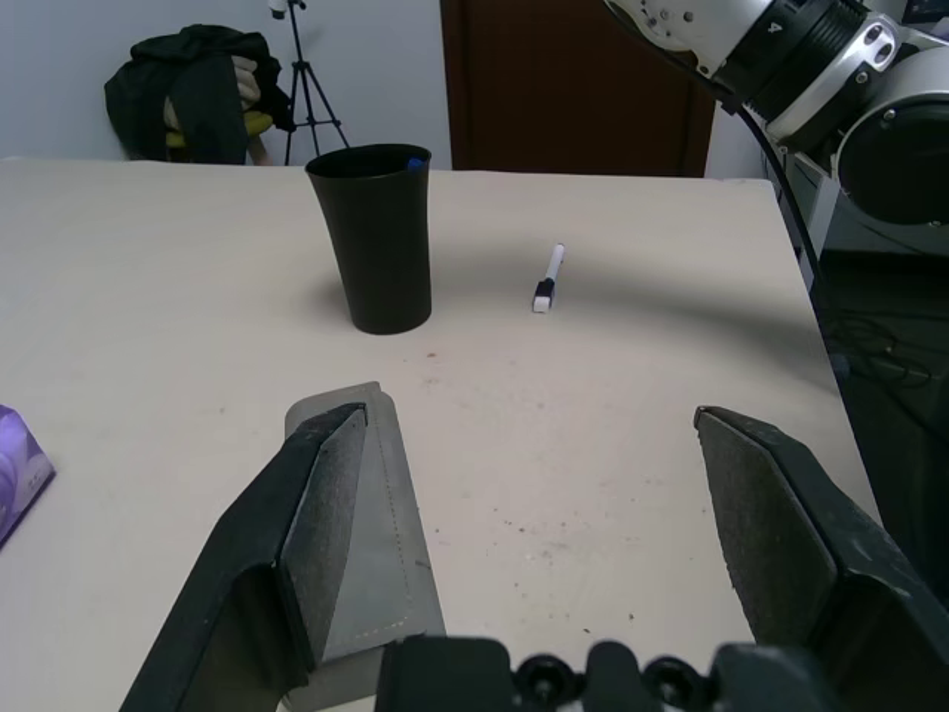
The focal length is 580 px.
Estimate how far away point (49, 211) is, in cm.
71.2
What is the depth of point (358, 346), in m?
0.40
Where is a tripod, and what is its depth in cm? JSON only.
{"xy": [304, 74], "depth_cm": 213.6}
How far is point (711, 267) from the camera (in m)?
0.47
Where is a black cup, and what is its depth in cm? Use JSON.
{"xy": [371, 189], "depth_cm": 34.4}
